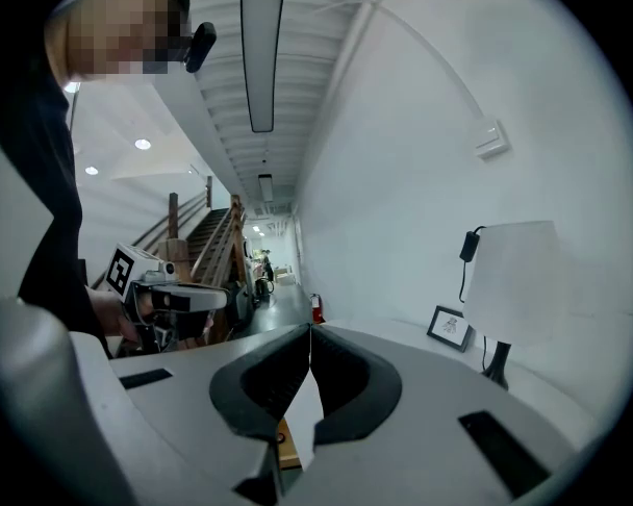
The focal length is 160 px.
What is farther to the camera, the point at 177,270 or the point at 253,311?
the point at 253,311

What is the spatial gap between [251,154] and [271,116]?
1.198m

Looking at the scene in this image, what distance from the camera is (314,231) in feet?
7.068

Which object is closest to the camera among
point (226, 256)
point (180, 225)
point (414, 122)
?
point (414, 122)

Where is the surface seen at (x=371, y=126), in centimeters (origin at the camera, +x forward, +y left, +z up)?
(66.4, -29.6, 66.6)

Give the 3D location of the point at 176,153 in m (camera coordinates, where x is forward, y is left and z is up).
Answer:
(2.414, 3.202, 2.262)

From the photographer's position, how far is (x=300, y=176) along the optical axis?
2.691 metres

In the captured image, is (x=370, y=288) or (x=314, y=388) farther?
(x=370, y=288)

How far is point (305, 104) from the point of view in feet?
4.090

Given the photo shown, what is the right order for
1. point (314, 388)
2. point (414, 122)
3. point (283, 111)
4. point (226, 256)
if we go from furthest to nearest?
point (226, 256) > point (283, 111) > point (414, 122) > point (314, 388)

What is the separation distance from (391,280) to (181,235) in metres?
3.909

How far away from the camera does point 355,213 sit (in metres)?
1.007

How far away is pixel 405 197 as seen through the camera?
577 millimetres

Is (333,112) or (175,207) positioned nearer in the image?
(333,112)

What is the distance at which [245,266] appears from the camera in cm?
295.7

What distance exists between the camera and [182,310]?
6.39 inches

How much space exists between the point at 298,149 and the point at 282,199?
1.739 meters

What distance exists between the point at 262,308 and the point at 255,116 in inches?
125.63

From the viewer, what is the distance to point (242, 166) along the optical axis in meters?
2.232

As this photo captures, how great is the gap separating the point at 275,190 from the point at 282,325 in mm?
2897

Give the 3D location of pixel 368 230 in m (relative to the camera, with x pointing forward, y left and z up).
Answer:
(0.896, -0.306, 0.131)

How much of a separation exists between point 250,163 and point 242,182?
2.380 ft

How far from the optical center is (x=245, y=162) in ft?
7.121
